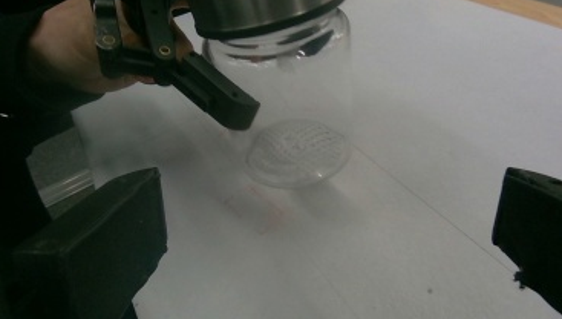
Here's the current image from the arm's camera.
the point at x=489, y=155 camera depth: 10 inches
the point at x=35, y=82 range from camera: 9 inches
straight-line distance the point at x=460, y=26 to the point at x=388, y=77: 6 inches
